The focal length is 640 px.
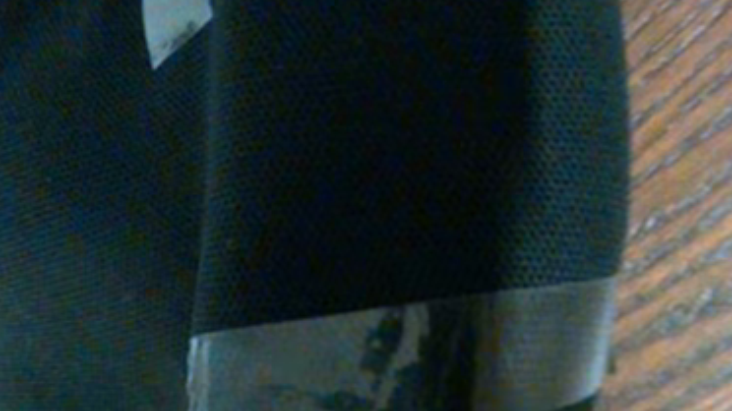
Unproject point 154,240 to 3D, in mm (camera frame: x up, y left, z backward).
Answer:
(-6, 38, -113)

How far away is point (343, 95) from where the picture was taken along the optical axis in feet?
0.262

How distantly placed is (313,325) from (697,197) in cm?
6.6

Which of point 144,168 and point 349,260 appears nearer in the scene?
point 349,260

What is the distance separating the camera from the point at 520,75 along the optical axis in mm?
78

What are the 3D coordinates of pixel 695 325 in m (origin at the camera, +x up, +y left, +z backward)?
(-0.019, -0.052, -0.102)

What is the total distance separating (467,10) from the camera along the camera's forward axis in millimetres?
80

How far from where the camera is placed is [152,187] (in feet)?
0.369

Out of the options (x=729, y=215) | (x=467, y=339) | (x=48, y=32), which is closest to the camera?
(x=467, y=339)

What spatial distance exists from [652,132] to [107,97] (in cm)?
9.5

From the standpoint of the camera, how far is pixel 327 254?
78mm

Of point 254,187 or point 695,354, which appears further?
point 695,354

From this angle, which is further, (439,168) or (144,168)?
(144,168)

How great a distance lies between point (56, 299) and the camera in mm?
123

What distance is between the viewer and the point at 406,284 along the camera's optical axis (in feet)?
0.252

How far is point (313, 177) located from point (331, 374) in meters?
0.024

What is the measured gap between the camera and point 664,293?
10.4cm

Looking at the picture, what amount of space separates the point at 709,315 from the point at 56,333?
119 millimetres

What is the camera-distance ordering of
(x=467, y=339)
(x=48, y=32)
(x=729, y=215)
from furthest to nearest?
(x=48, y=32), (x=729, y=215), (x=467, y=339)

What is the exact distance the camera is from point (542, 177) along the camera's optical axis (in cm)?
7.7

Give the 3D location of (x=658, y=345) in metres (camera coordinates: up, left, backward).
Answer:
(-0.023, -0.047, -0.104)

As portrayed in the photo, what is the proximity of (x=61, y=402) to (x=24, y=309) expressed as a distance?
2.1cm
